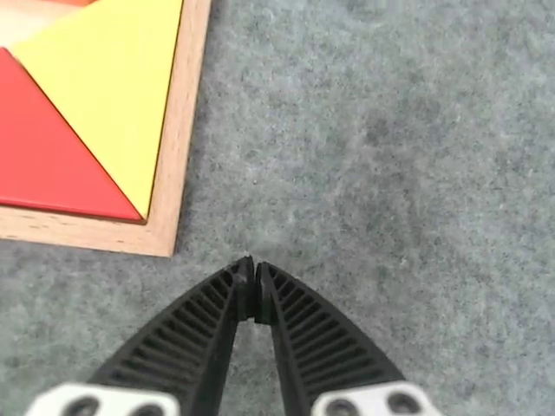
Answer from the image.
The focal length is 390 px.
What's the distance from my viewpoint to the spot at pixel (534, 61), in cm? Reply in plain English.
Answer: Around 18.8 cm.
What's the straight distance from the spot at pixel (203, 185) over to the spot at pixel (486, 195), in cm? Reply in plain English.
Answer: 12.2 cm or so.
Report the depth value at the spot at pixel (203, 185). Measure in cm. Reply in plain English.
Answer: 14.4 cm, roughly.
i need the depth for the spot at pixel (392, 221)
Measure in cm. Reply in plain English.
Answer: I'd estimate 16.0 cm.
